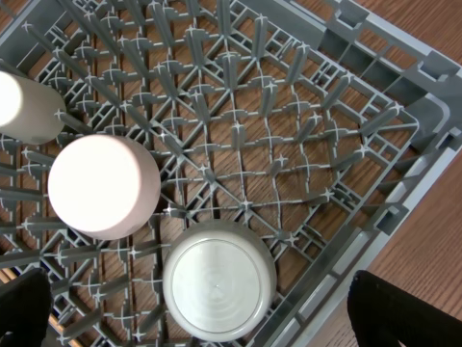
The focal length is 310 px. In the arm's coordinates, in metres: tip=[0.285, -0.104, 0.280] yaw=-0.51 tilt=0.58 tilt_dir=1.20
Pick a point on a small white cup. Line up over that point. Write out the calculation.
Small white cup: at (13, 104)
Where the gripper would land: (219, 241)
Error right in the image ≈ -0.200 m
Error up in the image ≈ 0.131 m
Image right, in the arm's axes = (cos(yaw), sin(yaw)) = (cos(-0.51), sin(-0.51)) = (0.873, -0.488)
Image up, in the arm's axes = (-sin(yaw), cos(yaw)) = (0.488, 0.873)
Move = error right · image right + error up · image up = -0.200 · (0.873, -0.488) + 0.131 · (0.488, 0.873) = (-0.111, 0.212) m
Goal = tip + move = (0.285, -0.104) + (-0.111, 0.212) = (0.174, 0.108) m
Distance to move = √((-0.111)² + 0.212²) = 0.239 m
Lined up to begin with (within 0.02 m)? 0.239 ≥ 0.02, so no
